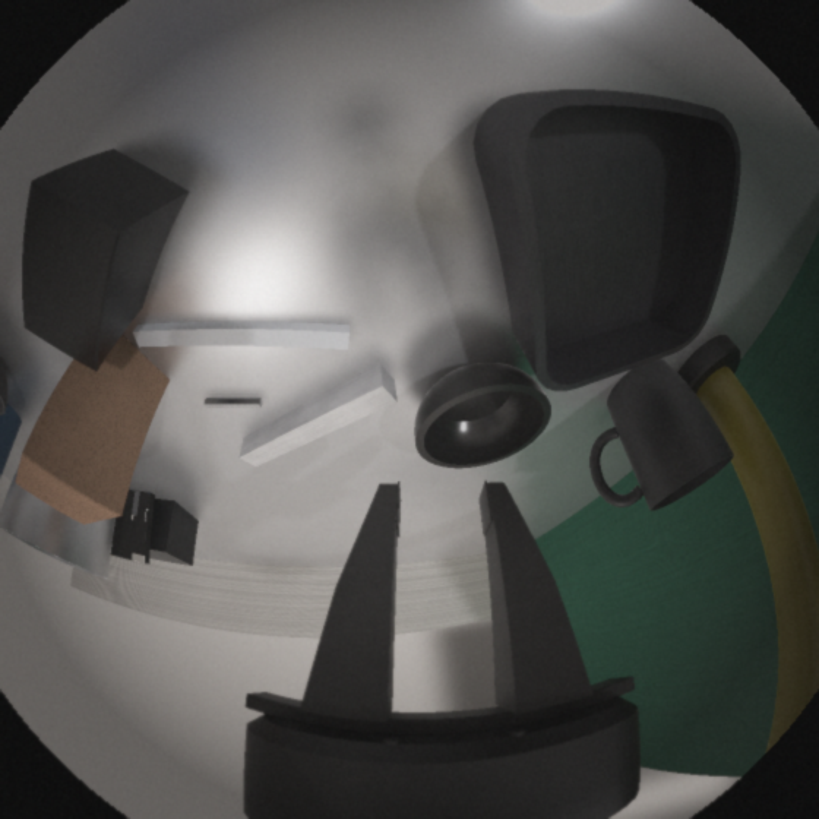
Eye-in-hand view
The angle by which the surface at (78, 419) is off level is 90°.
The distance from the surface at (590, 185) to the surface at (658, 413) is 0.154 meters.
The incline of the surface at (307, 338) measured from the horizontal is 1°.
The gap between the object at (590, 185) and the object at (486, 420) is 0.004 meters.
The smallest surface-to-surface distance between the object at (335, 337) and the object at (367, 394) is 0.022 meters.
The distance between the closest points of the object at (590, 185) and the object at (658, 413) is 0.043 meters.
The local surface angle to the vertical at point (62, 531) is 3°.
